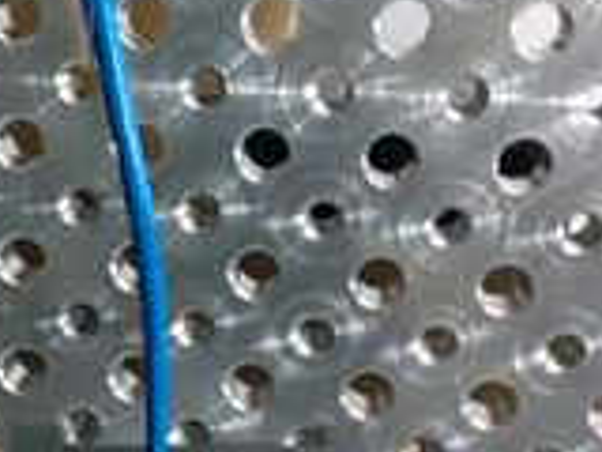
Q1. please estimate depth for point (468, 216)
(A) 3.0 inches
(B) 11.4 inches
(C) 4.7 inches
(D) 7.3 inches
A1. D

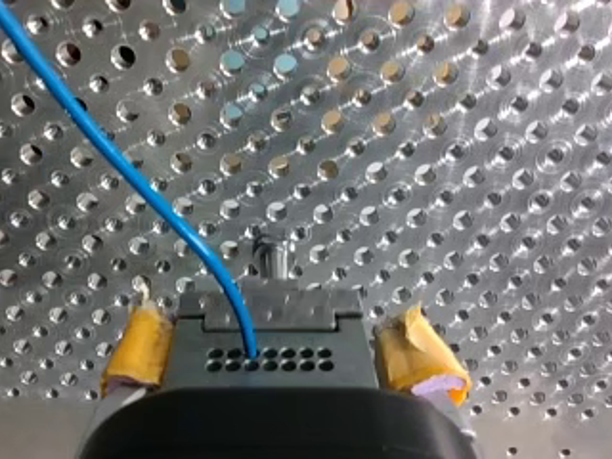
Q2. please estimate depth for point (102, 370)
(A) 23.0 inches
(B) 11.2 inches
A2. B

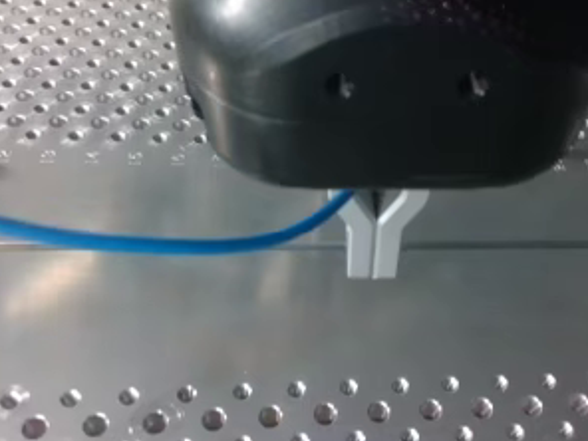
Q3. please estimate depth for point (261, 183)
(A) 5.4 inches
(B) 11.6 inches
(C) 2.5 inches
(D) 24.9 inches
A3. B

